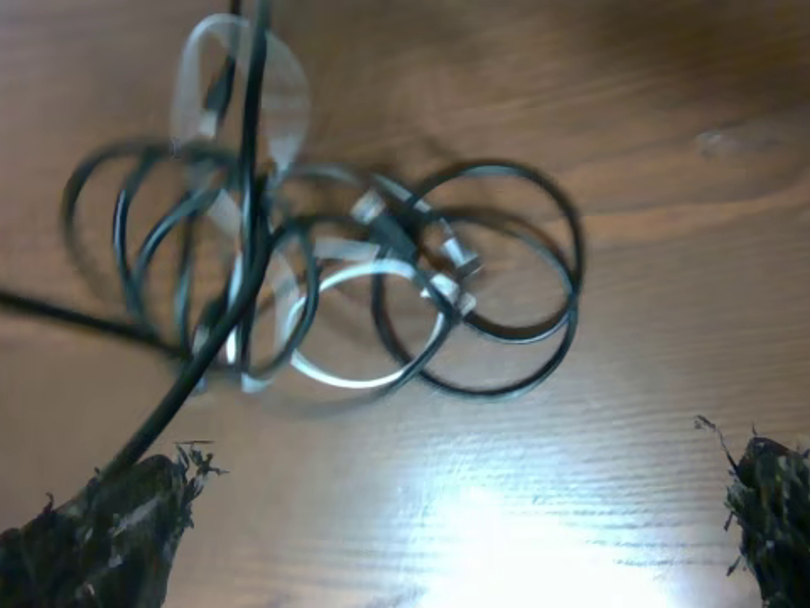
How far do the arm's fingertips sit from the small plug at (x=456, y=255), in millimetres? Number only.

219

